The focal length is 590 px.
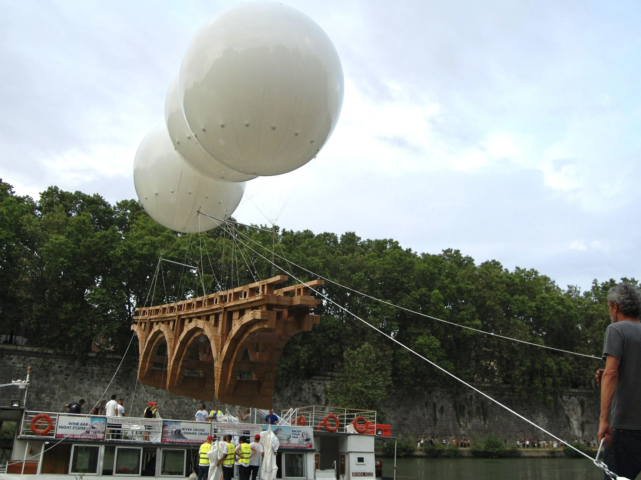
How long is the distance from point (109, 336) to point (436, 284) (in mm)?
28528

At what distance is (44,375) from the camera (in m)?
43.4

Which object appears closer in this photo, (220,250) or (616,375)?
(616,375)

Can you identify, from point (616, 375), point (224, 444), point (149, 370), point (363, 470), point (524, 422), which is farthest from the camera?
point (524, 422)

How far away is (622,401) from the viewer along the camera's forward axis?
13.3 ft

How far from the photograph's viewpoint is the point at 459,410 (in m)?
56.4

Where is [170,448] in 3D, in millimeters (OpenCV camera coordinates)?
(-4514, 6254, 17687)

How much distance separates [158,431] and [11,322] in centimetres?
3028

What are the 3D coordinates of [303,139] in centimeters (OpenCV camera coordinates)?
(-38, -228, 1338)

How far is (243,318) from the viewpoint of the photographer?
20.1 metres

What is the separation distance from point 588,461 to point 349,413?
3734 centimetres

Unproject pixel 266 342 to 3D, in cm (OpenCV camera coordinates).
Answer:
(-202, 385, 2210)

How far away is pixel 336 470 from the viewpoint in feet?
68.1

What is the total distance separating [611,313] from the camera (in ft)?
14.9

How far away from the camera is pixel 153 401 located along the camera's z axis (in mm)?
46236

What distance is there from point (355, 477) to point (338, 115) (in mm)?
12630

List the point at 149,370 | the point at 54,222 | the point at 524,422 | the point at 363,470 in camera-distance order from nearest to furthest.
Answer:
the point at 363,470, the point at 149,370, the point at 54,222, the point at 524,422

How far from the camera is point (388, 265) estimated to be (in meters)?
53.7

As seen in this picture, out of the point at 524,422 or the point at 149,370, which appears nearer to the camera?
the point at 149,370

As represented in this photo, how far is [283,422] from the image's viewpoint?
20.8m

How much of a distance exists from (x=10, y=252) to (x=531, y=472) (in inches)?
1502

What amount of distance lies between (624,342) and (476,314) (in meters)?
53.6

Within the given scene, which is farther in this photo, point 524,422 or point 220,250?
point 524,422
